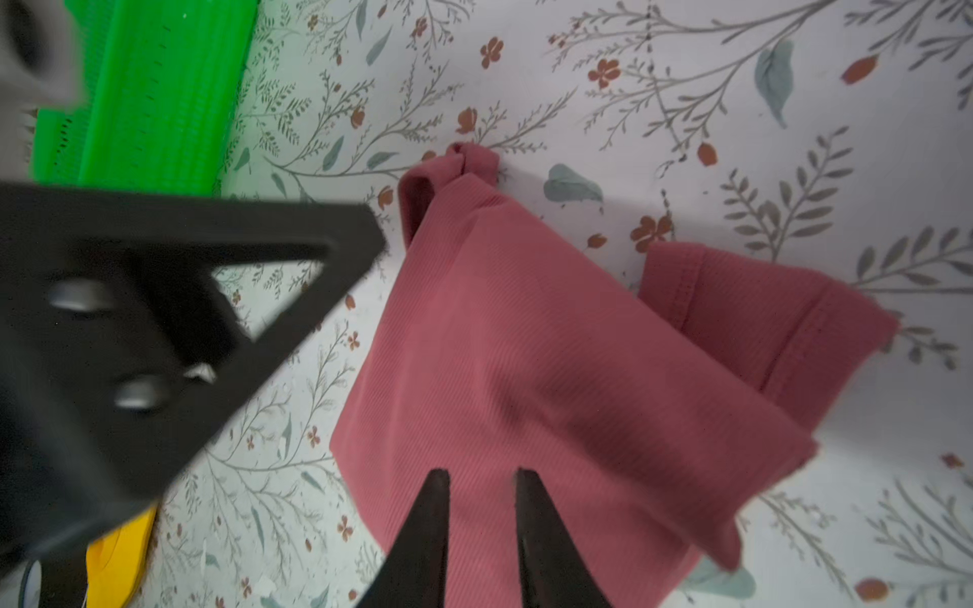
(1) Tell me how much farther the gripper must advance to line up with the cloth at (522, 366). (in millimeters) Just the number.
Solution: 31
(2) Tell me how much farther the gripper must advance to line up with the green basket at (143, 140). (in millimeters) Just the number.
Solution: 272
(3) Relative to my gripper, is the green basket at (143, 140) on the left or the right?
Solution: left
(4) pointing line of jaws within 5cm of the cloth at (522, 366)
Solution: Yes.
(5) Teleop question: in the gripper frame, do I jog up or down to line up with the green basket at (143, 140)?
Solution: up
